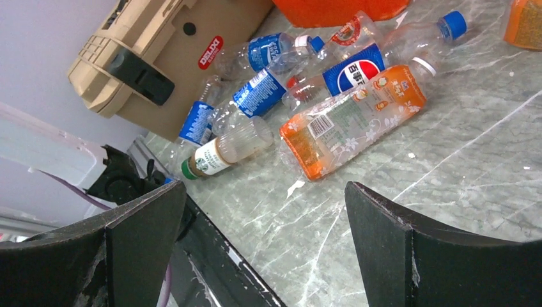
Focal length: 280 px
[INFO] left or right the bottle at (247, 139): left
[INFO] gripper advance to level with the bottle at (247, 139): 0.21 m
